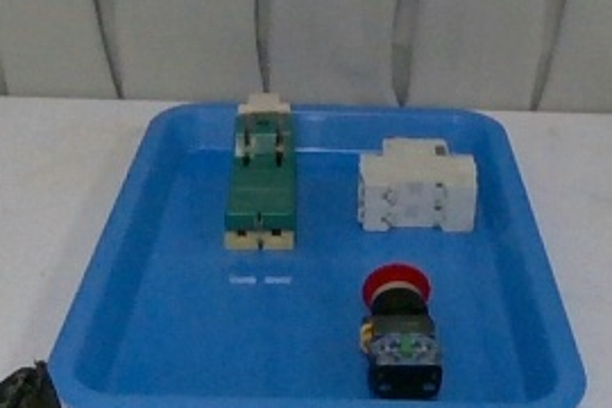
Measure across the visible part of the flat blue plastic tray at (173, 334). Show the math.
Physical size ≈ 26.0 cm
Opposite edges: (92, 261), (552, 274)
Apparent size = √((552 - 92)² + (274 - 261)²) = 460 px
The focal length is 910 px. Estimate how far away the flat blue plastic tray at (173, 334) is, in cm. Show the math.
Distance = focal length · physical size / apparent size = 910 · 26.0 / 460 = 51.4 cm
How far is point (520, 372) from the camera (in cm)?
48.2
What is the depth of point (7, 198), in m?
0.643
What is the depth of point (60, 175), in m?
0.668
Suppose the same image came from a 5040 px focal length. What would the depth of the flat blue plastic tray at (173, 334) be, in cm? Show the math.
Distance = focal length · physical size / apparent size = 5040 · 26.0 / 460 = 284.9 cm
